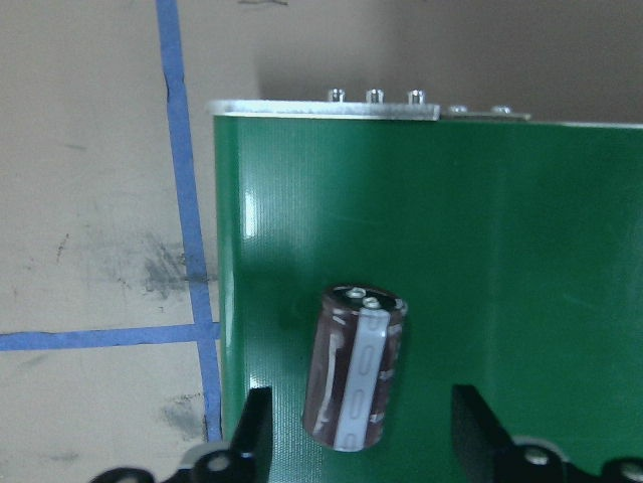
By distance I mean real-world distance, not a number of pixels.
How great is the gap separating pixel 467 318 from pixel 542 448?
0.073 meters

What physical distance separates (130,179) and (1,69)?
0.259 feet

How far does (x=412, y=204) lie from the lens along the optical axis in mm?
171

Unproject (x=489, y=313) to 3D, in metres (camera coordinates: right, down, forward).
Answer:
(0.063, 0.028, 0.180)

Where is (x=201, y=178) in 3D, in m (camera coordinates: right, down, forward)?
(-0.063, -0.032, 0.237)

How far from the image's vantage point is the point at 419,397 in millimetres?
186

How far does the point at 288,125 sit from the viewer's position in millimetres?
162

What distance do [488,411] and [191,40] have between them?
0.203m

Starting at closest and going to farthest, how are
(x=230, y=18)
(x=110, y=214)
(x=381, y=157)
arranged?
(x=381, y=157) < (x=230, y=18) < (x=110, y=214)

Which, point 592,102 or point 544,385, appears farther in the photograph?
point 592,102

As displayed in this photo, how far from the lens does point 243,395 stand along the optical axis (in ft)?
0.611

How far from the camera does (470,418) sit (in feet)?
0.431

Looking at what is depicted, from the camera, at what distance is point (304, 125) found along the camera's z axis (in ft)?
0.534

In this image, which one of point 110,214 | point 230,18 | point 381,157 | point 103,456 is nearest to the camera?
point 381,157

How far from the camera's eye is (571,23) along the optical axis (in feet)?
0.726

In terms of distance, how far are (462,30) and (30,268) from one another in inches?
9.92

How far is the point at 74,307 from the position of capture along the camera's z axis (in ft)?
0.827

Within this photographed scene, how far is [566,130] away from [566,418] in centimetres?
11.4

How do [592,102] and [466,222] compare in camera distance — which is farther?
[592,102]

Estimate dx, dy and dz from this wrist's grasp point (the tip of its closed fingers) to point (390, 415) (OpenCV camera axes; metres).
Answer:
(0.014, 0.012, 0.027)

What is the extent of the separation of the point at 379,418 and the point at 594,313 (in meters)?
0.093

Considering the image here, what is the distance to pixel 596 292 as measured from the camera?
17.9 centimetres

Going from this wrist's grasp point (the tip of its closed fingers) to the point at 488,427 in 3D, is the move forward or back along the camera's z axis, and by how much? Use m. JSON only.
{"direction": "back", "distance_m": 0.036}

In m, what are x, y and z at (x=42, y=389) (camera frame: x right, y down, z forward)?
(-0.161, 0.085, 0.263)

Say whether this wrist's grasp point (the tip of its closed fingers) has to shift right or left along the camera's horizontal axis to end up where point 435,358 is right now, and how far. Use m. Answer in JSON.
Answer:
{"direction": "right", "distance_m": 0.031}

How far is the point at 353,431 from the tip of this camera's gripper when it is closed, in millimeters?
15
